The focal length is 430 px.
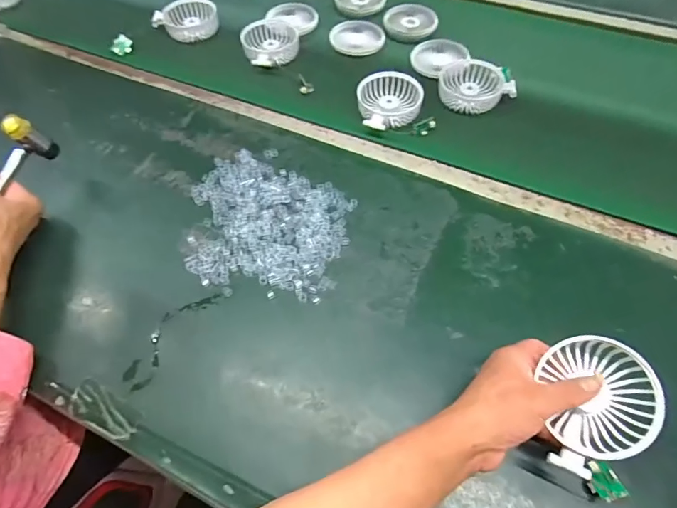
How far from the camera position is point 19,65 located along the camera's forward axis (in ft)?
2.197

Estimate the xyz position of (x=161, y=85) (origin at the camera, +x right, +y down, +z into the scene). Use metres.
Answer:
(-0.262, -0.250, 0.636)

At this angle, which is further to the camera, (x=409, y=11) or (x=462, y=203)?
(x=409, y=11)

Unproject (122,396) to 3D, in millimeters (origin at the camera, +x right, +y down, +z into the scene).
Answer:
(-207, 137, 411)

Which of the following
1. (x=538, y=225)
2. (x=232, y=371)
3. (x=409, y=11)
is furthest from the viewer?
(x=409, y=11)

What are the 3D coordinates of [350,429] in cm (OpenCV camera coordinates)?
(1.1, 16.0, 39.2)

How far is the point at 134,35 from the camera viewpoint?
70.1 cm

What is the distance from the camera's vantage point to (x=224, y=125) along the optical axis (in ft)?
1.948

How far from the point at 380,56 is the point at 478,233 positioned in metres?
0.354

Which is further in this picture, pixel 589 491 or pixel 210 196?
pixel 210 196

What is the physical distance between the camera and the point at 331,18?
0.733 metres

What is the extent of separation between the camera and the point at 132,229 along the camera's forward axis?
1.702ft

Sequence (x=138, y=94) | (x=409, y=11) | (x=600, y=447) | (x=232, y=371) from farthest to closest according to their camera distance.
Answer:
(x=409, y=11) > (x=138, y=94) > (x=232, y=371) > (x=600, y=447)

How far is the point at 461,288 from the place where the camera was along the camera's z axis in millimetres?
462

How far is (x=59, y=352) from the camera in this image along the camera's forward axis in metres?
0.429

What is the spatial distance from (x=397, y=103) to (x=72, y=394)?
52.0cm

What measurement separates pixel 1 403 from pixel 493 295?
1.571 feet

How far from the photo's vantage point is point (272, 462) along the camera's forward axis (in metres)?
0.380

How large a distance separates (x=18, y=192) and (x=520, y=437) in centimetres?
54.7

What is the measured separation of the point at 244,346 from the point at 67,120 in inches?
16.84

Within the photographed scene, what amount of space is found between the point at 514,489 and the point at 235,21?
2.502 feet

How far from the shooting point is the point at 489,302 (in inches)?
17.80
